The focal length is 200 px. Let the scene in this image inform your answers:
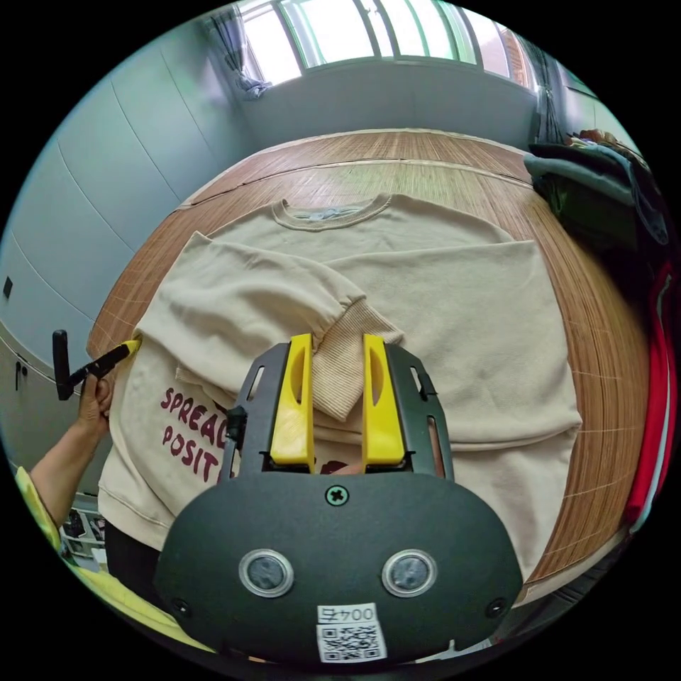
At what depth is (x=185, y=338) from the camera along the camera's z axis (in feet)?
0.79

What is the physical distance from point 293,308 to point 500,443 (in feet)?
0.84

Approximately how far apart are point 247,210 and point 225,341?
0.46 meters

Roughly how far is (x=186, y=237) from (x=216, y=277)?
1.396 ft

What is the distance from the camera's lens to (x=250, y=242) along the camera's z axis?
0.35m

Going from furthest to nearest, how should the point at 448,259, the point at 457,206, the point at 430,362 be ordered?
the point at 457,206
the point at 448,259
the point at 430,362

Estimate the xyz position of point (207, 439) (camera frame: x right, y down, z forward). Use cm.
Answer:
(-16.5, 11.2, 19.5)

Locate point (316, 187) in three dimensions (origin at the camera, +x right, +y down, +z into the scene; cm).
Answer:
(-6.7, -42.2, 42.5)

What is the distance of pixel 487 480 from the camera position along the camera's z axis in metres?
0.13

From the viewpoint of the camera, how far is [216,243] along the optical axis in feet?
1.21

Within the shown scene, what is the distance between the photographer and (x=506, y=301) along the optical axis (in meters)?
0.20

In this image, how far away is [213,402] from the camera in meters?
0.22

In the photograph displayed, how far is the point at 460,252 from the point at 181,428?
0.47m

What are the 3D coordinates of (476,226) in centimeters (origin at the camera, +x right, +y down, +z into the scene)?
(23.1, -20.8, 25.8)

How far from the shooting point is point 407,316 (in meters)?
0.22

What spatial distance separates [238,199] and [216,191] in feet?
1.28

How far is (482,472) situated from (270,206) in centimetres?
58.7

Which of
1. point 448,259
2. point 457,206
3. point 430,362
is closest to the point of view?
point 430,362

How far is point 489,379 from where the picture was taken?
0.17 m

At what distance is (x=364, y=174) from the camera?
1.383 feet

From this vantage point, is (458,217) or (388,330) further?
(458,217)

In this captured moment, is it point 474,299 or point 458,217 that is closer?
point 474,299
